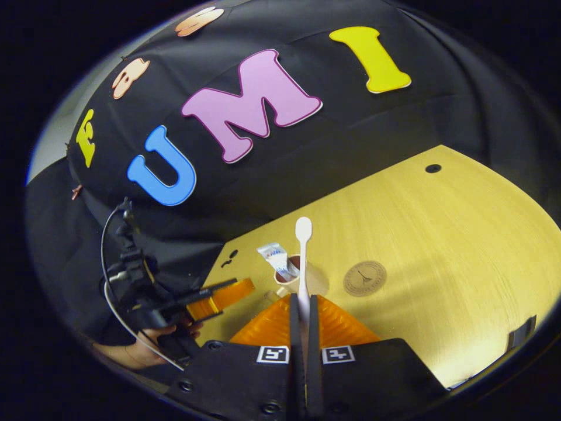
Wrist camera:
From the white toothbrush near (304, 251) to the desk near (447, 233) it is 33 cm.
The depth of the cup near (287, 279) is 33 cm.
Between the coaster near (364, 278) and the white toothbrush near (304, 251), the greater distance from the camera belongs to the coaster.
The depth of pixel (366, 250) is 39 cm.
